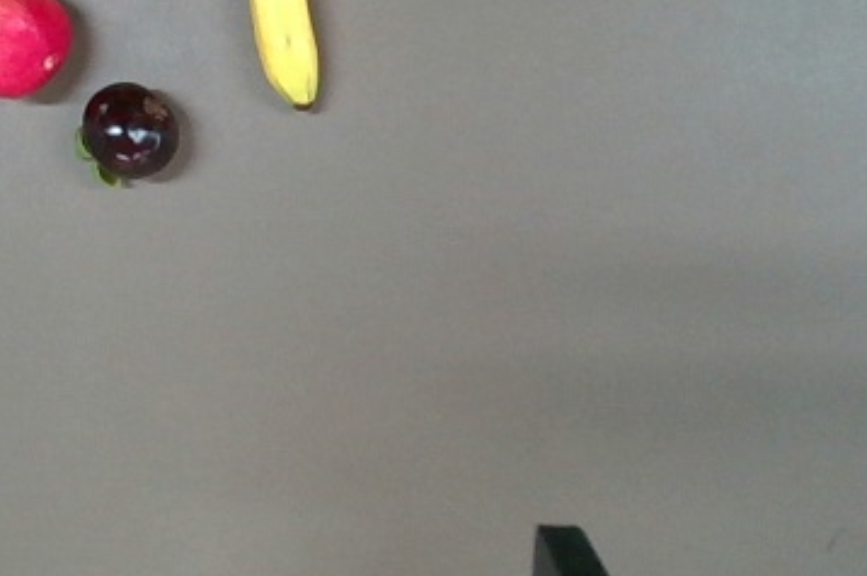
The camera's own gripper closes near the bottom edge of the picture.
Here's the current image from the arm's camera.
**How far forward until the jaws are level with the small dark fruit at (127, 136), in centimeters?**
42.2 centimeters from the fingertips.

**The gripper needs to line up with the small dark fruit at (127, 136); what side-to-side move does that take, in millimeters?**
It's 106 millimeters left.

